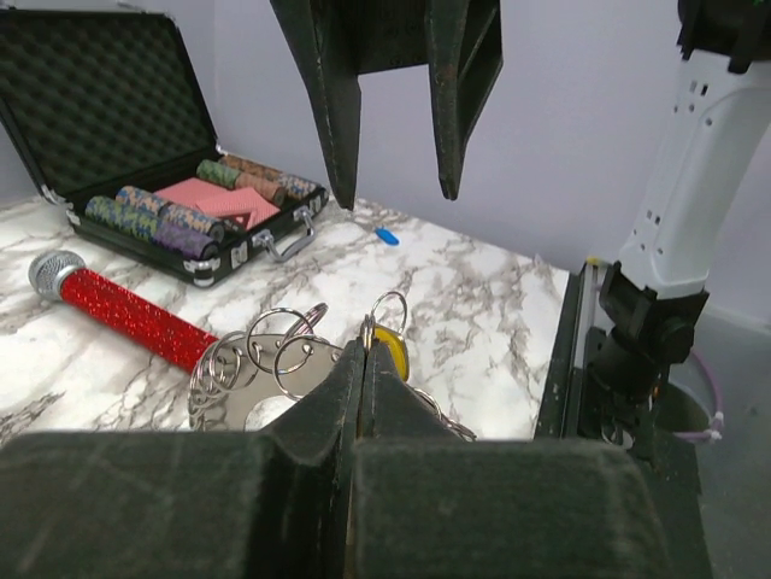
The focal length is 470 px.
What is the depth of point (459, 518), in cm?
3.0
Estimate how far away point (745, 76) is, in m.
0.31
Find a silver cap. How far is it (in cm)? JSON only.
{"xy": [52, 265], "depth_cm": 45.3}
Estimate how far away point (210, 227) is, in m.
0.57
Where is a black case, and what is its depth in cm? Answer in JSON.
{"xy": [103, 107], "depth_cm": 61.8}
